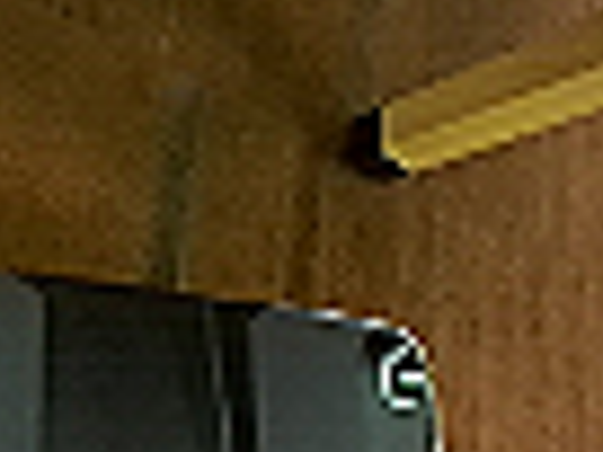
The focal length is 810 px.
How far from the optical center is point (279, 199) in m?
1.119

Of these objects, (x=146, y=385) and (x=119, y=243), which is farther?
(x=119, y=243)

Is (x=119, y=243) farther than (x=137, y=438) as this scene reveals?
Yes

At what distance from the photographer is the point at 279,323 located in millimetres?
709

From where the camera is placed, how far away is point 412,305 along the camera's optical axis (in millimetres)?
1258

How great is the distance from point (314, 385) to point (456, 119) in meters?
0.488

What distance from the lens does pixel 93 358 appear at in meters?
0.625

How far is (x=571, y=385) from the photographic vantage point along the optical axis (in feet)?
4.918

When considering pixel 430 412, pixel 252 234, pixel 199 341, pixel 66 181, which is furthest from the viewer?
pixel 252 234

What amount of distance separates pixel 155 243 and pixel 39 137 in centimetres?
18.7

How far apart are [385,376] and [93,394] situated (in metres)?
0.288

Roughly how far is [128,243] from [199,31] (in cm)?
32.2

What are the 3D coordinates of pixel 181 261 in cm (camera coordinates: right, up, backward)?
(-15.0, -4.4, -99.2)

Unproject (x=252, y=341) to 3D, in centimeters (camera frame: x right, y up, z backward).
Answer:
(-4.3, -9.9, -68.8)

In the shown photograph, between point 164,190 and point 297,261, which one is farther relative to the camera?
point 297,261

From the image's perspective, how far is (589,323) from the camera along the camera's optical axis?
1.577 meters

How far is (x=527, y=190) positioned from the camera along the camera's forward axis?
5.002ft

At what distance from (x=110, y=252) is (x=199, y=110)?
0.789 ft

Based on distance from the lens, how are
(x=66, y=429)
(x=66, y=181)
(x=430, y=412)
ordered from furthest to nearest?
1. (x=66, y=181)
2. (x=430, y=412)
3. (x=66, y=429)

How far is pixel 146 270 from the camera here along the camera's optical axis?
0.957 meters

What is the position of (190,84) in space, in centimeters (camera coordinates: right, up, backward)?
(-14.8, 18.7, -105.3)

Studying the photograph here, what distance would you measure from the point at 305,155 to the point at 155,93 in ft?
0.840

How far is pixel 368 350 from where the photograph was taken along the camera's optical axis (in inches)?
30.29
